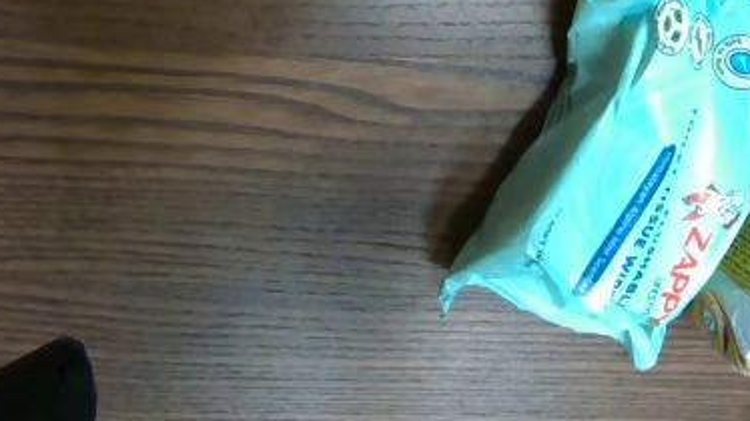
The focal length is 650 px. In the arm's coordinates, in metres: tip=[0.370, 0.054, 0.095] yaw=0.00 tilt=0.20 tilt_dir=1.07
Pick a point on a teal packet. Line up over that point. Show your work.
Teal packet: at (624, 201)
Spot straight below the gripper: (385, 162)
Gap right in the picture ≈ 0.062 m
Gap up in the picture ≈ -0.002 m
Picture right, in the arm's axes = (cos(yaw), sin(yaw)) = (cos(0.00), sin(0.00)) = (1.000, 0.000)
Picture up, in the arm's axes = (-sin(yaw), cos(yaw)) = (0.000, 1.000)
Move = gap right × picture right + gap up × picture up = 0.062 × (1.000, 0.000) + (-0.002) × (0.000, 1.000) = (0.062, -0.002) m
New position = tip + move = (0.370, 0.054) + (0.062, -0.002) = (0.432, 0.052) m
Length of the move = √(0.062² + (-0.002)²) = 0.062 m
Lined up already (within 0.02 m)? 0.062 ≥ 0.02, so no
